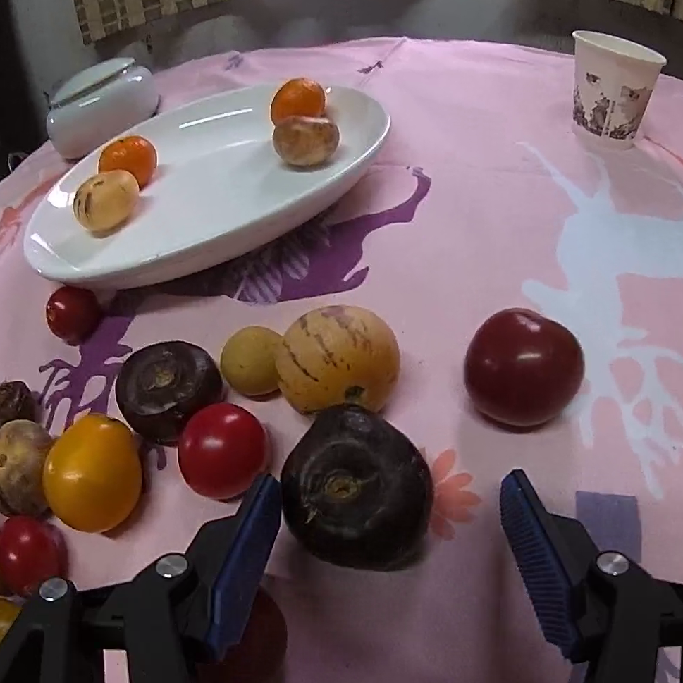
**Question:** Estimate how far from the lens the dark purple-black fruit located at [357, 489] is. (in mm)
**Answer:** 116 millimetres

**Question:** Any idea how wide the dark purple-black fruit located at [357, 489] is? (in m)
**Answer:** 0.045 metres

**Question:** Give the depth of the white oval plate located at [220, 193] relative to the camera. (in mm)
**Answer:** 243 millimetres

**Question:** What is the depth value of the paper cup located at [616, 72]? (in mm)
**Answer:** 216 millimetres

